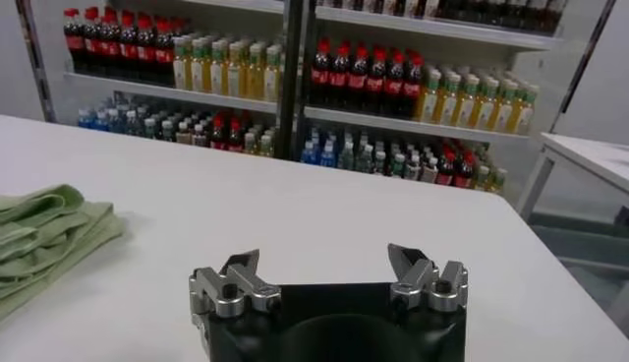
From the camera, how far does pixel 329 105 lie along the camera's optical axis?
1.303 meters

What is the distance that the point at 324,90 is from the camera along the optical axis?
1281mm

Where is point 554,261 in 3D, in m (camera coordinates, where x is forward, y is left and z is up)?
(0.433, -0.317, -0.102)

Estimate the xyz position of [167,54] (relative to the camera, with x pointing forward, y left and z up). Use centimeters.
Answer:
(126.8, 59.0, 50.9)

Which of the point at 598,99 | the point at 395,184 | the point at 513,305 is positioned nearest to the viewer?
the point at 513,305

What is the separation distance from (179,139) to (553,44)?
148.1 cm

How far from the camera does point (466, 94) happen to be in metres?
1.230

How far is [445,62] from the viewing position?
1.467 metres

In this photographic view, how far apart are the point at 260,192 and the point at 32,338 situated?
11.87 inches

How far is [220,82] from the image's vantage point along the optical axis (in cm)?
128.9

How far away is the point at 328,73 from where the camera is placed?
1.250 metres

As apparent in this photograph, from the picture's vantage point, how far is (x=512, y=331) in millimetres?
321

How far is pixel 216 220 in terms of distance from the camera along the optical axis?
1.386 ft

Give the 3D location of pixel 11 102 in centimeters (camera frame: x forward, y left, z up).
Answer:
(211.9, 200.8, 53.7)

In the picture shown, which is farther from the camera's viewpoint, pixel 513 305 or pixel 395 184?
pixel 395 184

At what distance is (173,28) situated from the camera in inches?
50.99

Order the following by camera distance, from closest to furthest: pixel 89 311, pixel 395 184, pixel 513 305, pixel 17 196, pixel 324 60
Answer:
pixel 89 311 < pixel 513 305 < pixel 17 196 < pixel 395 184 < pixel 324 60

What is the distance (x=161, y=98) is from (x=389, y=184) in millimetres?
1379

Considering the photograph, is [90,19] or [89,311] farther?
[90,19]

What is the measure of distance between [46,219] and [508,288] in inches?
20.19

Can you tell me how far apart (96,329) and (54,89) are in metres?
1.496

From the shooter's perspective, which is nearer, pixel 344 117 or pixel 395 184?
pixel 395 184

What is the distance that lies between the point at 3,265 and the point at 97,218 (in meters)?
0.089
